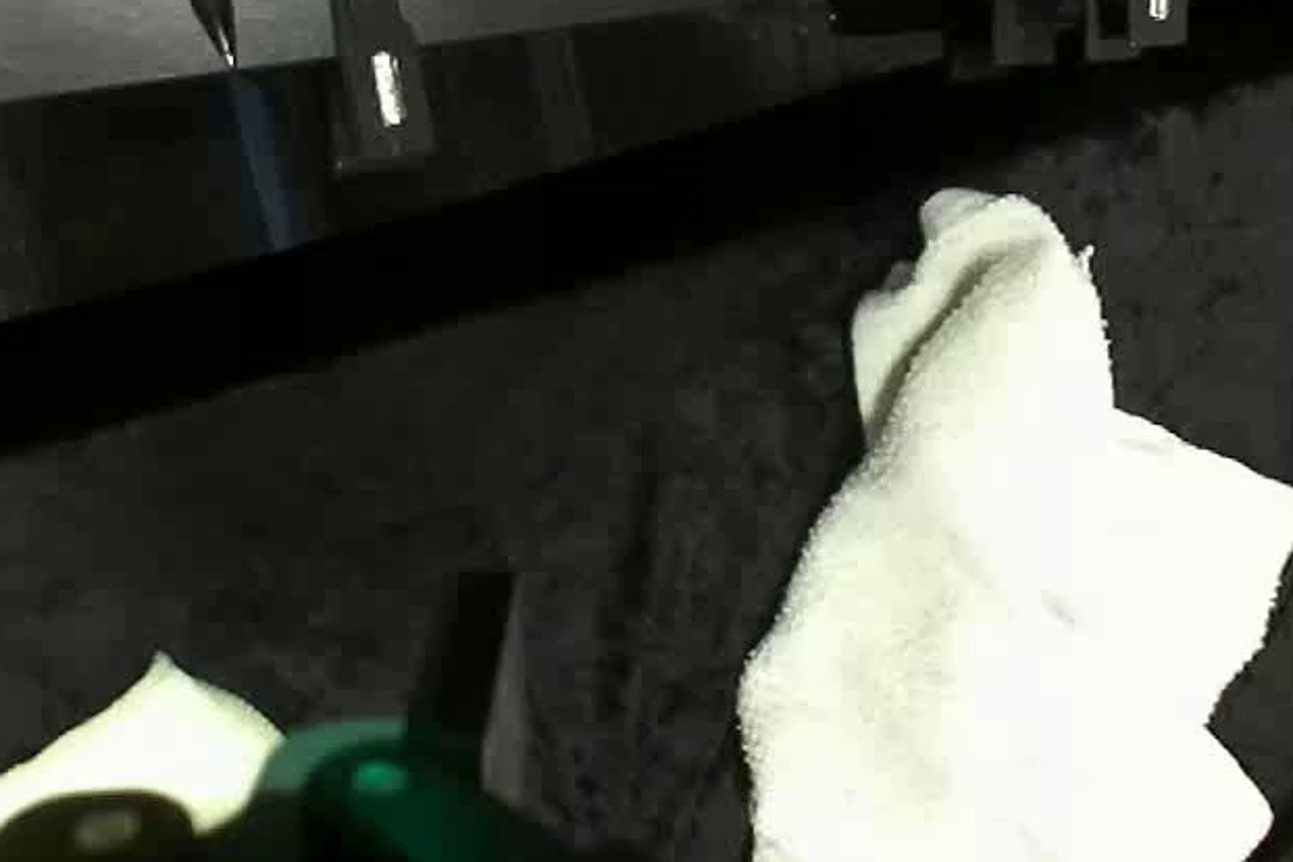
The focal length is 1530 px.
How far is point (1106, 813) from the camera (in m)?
0.47
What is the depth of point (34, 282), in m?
1.44
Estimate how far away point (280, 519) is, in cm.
45.4
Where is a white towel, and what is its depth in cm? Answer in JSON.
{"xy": [1015, 634], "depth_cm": 47.1}
